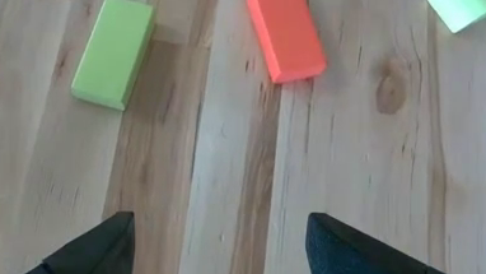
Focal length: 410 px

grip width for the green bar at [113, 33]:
31 millimetres.
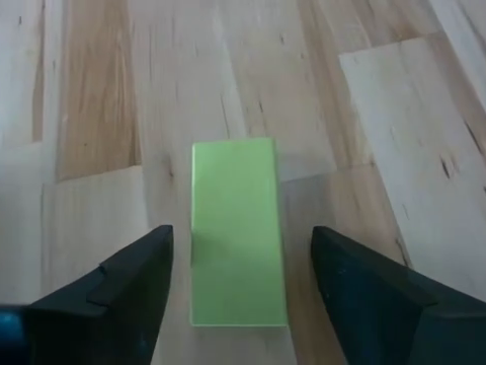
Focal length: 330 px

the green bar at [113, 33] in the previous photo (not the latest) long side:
63 millimetres.
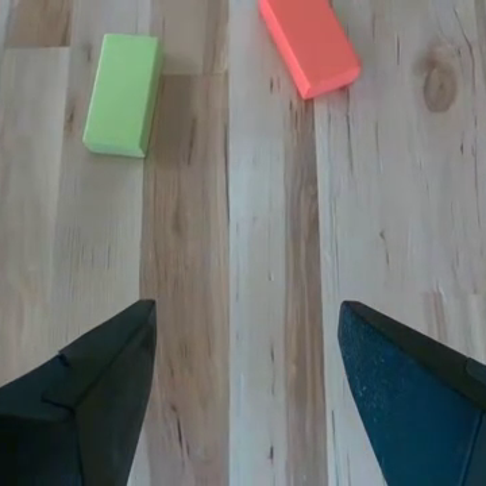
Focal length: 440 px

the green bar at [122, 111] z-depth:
215 millimetres.
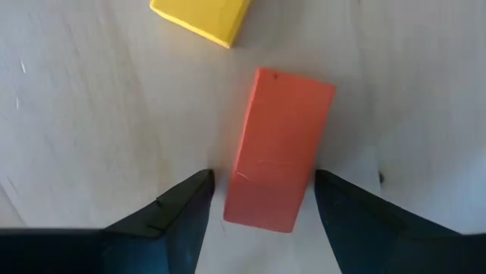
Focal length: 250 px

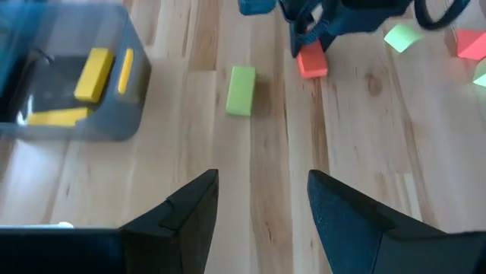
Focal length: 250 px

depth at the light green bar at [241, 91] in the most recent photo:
294 millimetres.
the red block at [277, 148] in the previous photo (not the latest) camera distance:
90 millimetres.
